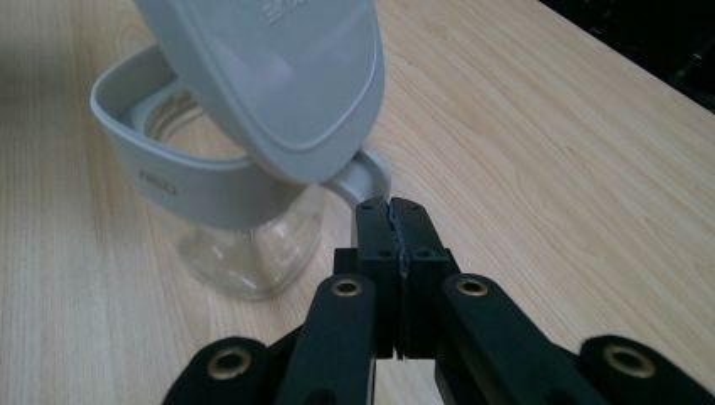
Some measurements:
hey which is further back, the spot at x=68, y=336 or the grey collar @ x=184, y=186 The spot at x=68, y=336 lies farther out.
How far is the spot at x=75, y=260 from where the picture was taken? Around 19.8cm.
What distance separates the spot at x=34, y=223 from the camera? It's roughly 20.9cm from the lens.
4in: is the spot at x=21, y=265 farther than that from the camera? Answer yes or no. Yes
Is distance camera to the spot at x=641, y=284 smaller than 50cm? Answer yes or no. Yes
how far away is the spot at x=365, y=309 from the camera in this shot Around 6.5cm.
